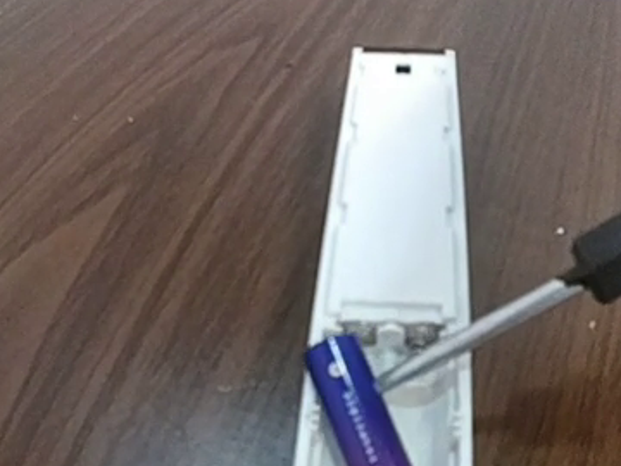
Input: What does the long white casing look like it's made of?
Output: It looks like it's made of plastic.
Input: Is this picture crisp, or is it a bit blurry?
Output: It is a bit blurry, with soft, low-detail edges.
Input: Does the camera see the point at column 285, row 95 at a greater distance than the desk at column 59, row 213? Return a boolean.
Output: True
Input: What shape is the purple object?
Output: A cylinder
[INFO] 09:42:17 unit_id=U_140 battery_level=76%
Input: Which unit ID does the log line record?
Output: The log line records unit ID U_140.
